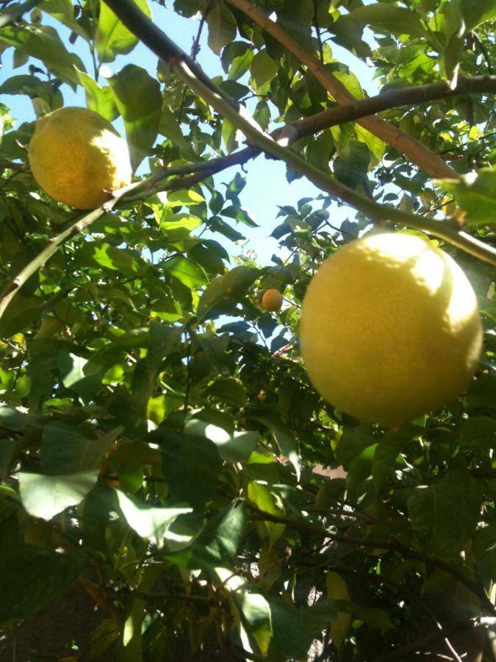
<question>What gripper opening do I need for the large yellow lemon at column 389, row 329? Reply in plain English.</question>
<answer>It's about 7.8 centimetres across.</answer>
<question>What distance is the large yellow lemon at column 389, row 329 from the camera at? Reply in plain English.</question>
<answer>Roughly 36.2 centimetres from the viewpoint.</answer>
